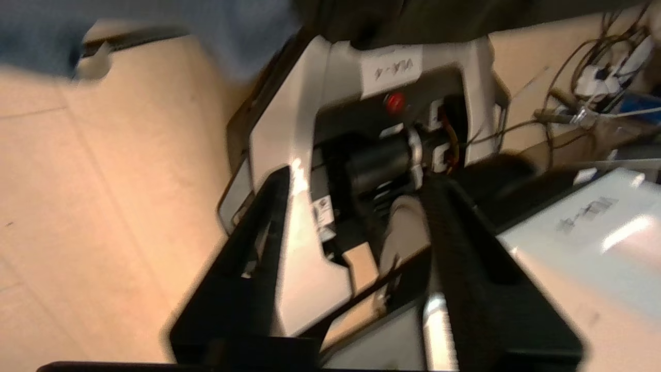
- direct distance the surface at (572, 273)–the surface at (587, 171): 5.2 in.
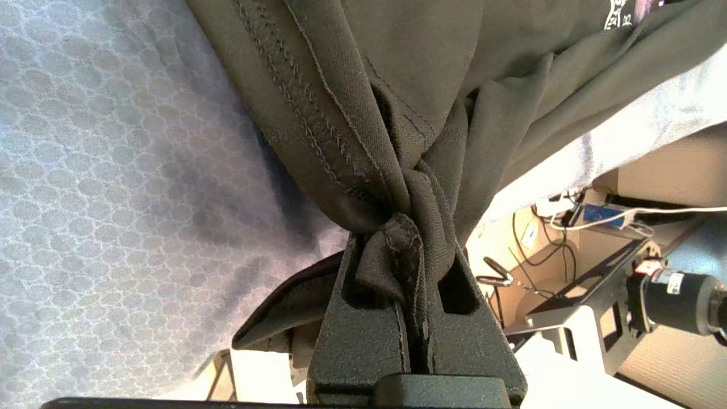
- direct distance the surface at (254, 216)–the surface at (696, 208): 57.0 in.
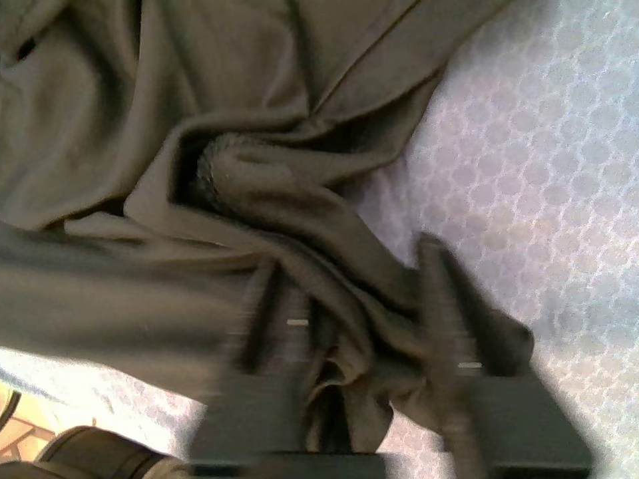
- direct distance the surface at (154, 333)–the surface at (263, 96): 3.4 in.
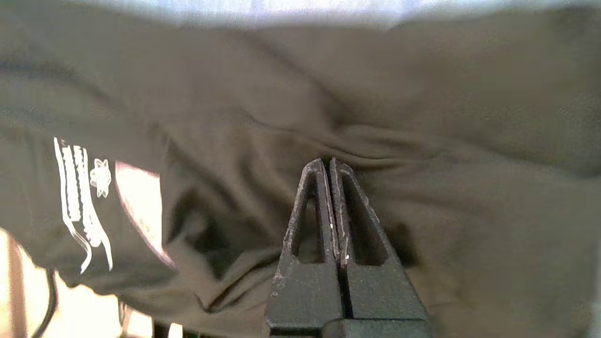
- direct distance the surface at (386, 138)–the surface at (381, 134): 0.1 in.
